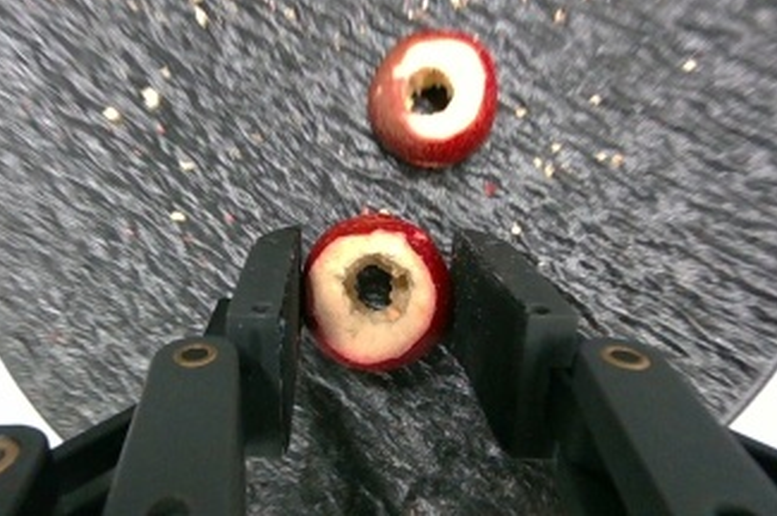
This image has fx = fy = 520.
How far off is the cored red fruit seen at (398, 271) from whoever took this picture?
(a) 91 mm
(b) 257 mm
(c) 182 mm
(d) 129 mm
a
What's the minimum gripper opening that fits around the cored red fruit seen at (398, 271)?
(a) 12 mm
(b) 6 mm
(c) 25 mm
c
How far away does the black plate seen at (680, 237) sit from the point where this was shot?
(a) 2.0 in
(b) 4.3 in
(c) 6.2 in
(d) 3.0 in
b
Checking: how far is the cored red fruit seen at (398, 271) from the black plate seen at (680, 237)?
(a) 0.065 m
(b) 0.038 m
a
